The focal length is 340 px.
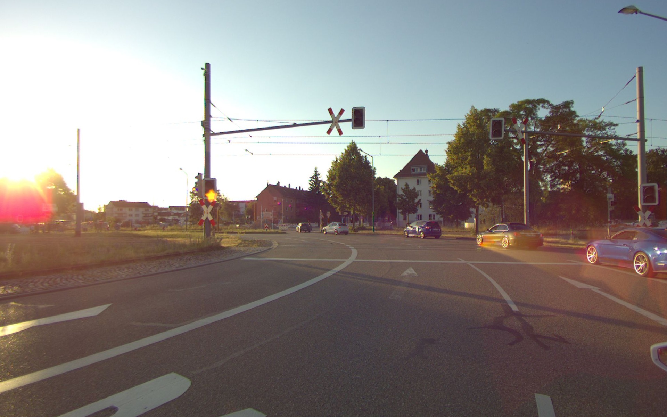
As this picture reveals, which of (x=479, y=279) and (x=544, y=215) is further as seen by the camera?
(x=544, y=215)

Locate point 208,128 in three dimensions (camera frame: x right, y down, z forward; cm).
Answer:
(-621, -389, 1671)

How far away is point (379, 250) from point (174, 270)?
336 inches

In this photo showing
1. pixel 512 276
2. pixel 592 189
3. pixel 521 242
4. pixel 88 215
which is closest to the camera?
pixel 512 276

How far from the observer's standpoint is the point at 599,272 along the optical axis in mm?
9348

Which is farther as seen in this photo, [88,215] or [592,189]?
[88,215]

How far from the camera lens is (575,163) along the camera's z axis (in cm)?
3779

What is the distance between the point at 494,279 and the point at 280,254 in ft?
24.8

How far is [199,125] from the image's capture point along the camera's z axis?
16.4 meters

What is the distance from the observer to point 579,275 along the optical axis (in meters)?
9.00

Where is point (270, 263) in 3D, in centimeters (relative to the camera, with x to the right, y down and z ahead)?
(-200, 154, 1043)

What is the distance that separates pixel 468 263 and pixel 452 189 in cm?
2486

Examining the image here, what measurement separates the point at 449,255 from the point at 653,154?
91.8 meters

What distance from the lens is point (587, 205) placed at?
3884 centimetres

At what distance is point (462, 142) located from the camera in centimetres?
3062

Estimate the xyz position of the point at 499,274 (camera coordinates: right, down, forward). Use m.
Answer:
(4.27, 1.60, 8.95)

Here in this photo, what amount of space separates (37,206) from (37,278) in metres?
71.9

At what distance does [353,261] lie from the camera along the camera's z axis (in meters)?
11.1

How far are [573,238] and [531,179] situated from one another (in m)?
8.90

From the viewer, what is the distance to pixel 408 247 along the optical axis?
16878mm

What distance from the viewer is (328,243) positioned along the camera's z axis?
1883 cm

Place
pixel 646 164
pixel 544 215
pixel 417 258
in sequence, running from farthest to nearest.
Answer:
pixel 646 164 > pixel 544 215 > pixel 417 258

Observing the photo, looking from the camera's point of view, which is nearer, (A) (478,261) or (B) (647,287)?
(B) (647,287)
